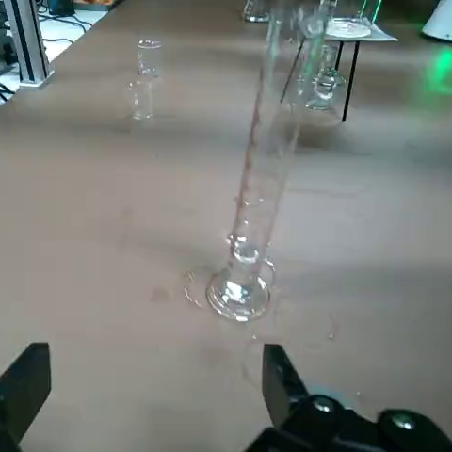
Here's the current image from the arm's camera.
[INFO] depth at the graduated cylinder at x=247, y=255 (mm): 297
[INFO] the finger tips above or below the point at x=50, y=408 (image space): above
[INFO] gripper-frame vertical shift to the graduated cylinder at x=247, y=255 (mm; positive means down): -13
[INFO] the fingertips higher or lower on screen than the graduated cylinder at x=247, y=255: lower
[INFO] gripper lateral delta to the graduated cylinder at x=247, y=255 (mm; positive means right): 62
